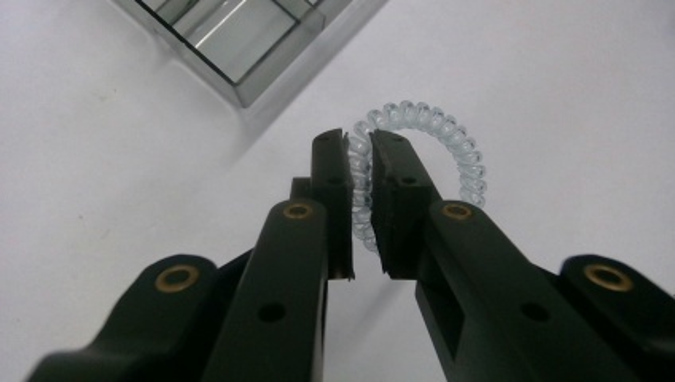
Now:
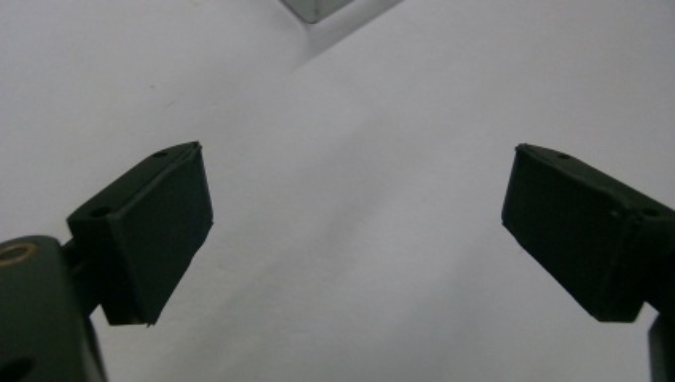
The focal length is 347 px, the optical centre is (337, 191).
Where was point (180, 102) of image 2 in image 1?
[117, 229]
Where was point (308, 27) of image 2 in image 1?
[239, 110]
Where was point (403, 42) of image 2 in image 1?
[348, 106]
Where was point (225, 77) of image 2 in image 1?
[158, 189]
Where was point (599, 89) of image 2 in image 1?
[557, 127]
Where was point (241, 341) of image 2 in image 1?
out of view
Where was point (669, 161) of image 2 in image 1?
[618, 198]
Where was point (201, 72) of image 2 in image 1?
[131, 187]
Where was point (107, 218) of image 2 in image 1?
on the gripper
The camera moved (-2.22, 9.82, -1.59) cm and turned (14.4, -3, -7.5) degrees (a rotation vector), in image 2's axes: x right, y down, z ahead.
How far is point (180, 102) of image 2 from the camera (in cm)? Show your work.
Same point in image 1: (117, 229)
Lens distortion: small
Corrected for the turn = (117, 229) rotated by (-14.4, 3, 7.5) degrees = (123, 289)
Disparity in y = 289 - 102 = 187 px
Pixels from centre = 289 - 191 = 98 px
Depth = (focal length · move down - pixels from centre · move ahead) / disparity = (347 · 9.82 - 98 · (-1.59)) / 187 = (3407.54 - (-155.82)) / 187 = 3563.36 / 187 = 19.1 cm
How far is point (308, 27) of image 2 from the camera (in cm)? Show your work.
Same point in image 1: (239, 110)
Lens distortion: small
Corrected for the turn = (239, 110) rotated by (-14.4, 3, 7.5) degrees = (266, 189)
Disparity in y = 189 - 27 = 162 px
Pixels from centre = 189 - 191 = -2 px
Depth = (focal length · move down - pixels from centre · move ahead) / disparity = (347 · 9.82 - (-2) · (-1.59)) / 162 = (3407.54 - 3.18) / 162 = 3404.36 / 162 = 21.0 cm
